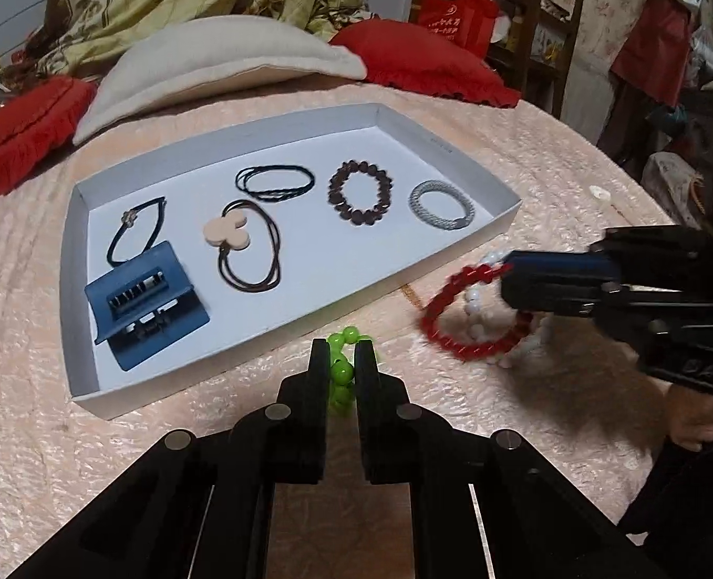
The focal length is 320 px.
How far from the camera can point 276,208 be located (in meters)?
0.24

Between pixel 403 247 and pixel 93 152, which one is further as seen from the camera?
pixel 93 152

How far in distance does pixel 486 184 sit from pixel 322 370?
0.24 metres

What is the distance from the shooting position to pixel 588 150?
46.0cm

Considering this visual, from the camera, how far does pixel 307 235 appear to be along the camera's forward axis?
8.86 inches

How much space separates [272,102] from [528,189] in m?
0.34

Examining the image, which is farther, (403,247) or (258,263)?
(403,247)

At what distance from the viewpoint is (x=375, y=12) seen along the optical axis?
93.0 centimetres

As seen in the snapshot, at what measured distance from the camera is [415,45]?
46.5 centimetres

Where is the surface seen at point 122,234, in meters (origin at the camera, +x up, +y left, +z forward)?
(0.042, 0.183, 0.203)

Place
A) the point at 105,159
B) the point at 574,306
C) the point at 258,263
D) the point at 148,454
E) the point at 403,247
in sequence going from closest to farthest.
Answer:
the point at 148,454, the point at 574,306, the point at 258,263, the point at 403,247, the point at 105,159

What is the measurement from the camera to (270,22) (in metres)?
0.36

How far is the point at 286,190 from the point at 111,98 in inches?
12.38

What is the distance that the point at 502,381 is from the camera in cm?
17.5

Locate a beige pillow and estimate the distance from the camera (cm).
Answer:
(223, 62), 32.5 cm

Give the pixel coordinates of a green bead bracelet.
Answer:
(341, 372)

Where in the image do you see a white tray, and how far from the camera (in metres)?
(81, 267), 0.172 metres

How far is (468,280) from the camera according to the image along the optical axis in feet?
0.47

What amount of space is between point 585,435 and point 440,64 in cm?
58.0

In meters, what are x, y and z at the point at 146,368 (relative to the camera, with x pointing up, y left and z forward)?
(-0.045, 0.116, 0.149)

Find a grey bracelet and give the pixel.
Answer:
(441,205)

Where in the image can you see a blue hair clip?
(147, 298)

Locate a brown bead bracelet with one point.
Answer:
(361,192)
